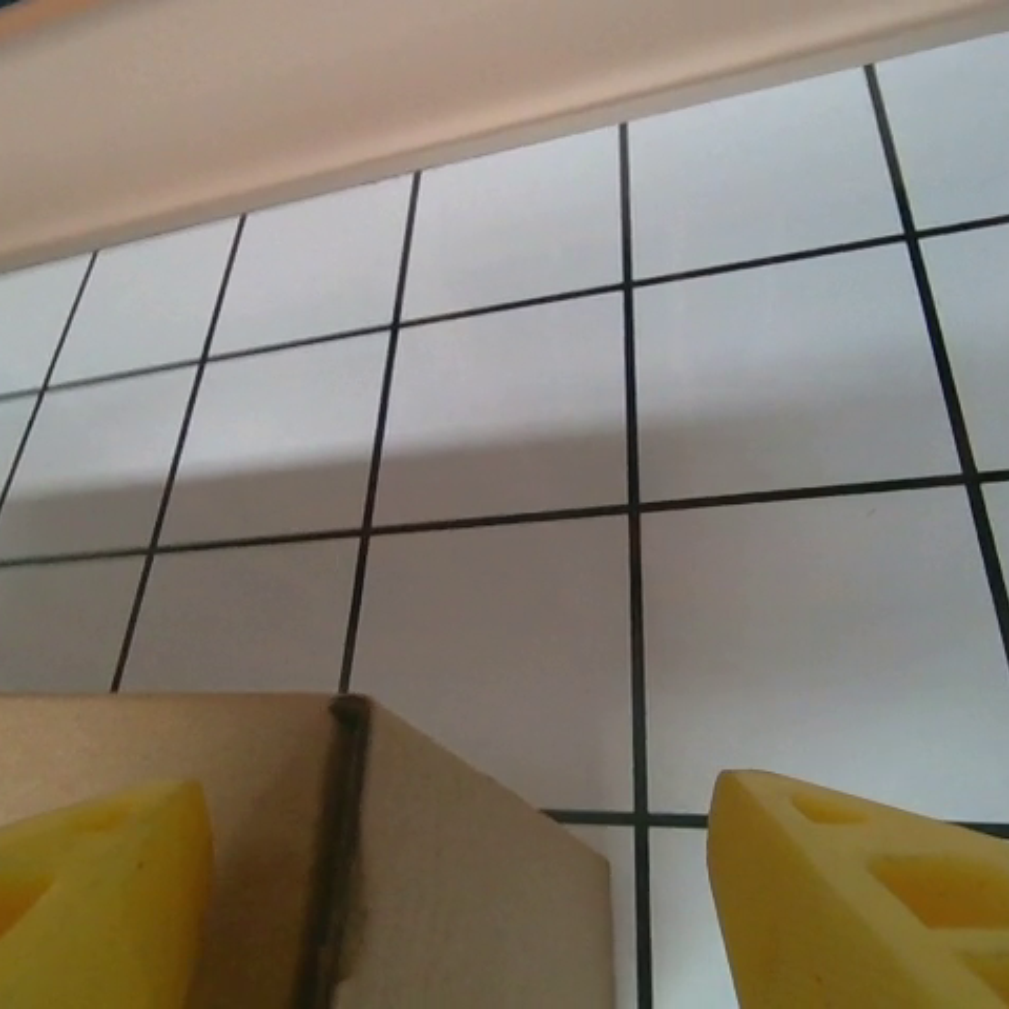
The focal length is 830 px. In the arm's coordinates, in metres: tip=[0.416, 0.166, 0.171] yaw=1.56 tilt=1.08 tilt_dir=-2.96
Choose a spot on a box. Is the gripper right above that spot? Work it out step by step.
Box: at (385, 877)
Spot straight below the gripper: (662, 951)
Gap right in the image ≈ -0.012 m
Gap up in the image ≈ -0.004 m
Image right, in the arm's axes = (cos(yaw), sin(yaw)) = (cos(1.56), sin(1.56)) = (0.011, 1.000)
Image up, in the arm's axes = (-sin(yaw), cos(yaw)) = (-1.000, 0.011)
Move = gap right × image right + gap up × image up = -0.012 × (0.011, 1.000) + (-0.004) × (-1.000, 0.011) = (0.004, -0.012) m
Target = tip + move = (0.416, 0.166) + (0.004, -0.012) = (0.420, 0.154) m
Distance to move = √(0.004² + (-0.012)²) = 0.013 m
Lined up (within 0.02 m)? 0.013 < 0.02, so yes
